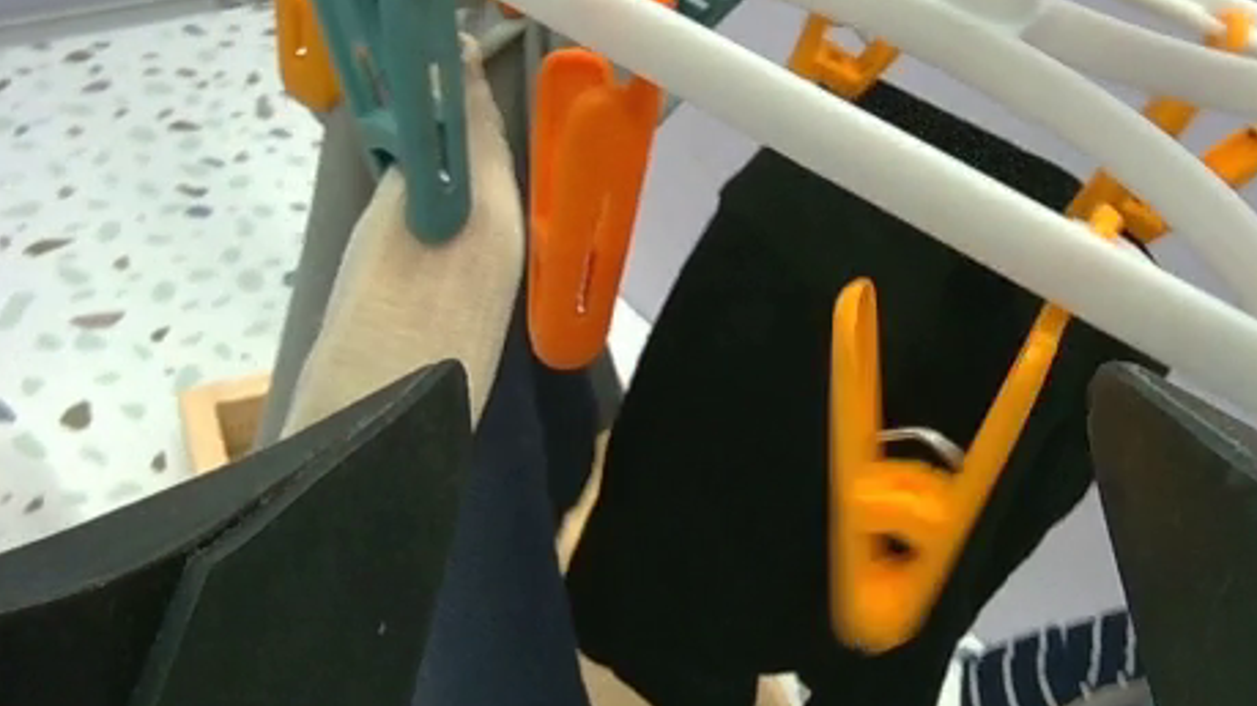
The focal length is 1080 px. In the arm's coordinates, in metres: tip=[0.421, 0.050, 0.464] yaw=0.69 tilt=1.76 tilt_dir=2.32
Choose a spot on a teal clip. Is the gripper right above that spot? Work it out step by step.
Teal clip: pixel (398, 64)
Going straight down, the gripper lands: below the picture
Offset right in the picture ~ -0.067 m
Offset up in the picture ~ 0.050 m
Picture right, in the arm's axes = (cos(yaw), sin(yaw)) = (cos(0.69), sin(0.69)) = (0.771, 0.637)
Picture up, in the arm's axes = (-sin(yaw), cos(yaw)) = (-0.637, 0.771)
Move = offset right * picture right + offset up * picture up = -0.067 * (0.771, 0.637) + 0.050 * (-0.637, 0.771) = (-0.084, -0.004) m
New position = tip + move = (0.421, 0.050) + (-0.084, -0.004) = (0.337, 0.046) m
Length of the move = sqrt((-0.084)**2 + (-0.004)**2) = 0.084 m
Lined up (within 0.02 m)? 0.084 >= 0.02, so no
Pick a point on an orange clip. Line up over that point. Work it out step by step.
Orange clip: pixel (592, 132)
Going straight down, the gripper lands: below the picture
Offset right in the picture ~ -0.034 m
Offset up in the picture ~ 0.051 m
Picture right, in the arm's axes = (cos(yaw), sin(yaw)) = (cos(0.69), sin(0.69)) = (0.771, 0.637)
Picture up, in the arm's axes = (-sin(yaw), cos(yaw)) = (-0.637, 0.771)
Move = offset right * picture right + offset up * picture up = -0.034 * (0.771, 0.637) + 0.051 * (-0.637, 0.771) = (-0.059, 0.018) m
New position = tip + move = (0.421, 0.050) + (-0.059, 0.018) = (0.362, 0.068) m
Length of the move = sqrt((-0.059)**2 + 0.018**2) = 0.062 m
Lined up before the move (within 0.02 m)? 0.062 >= 0.02, so no
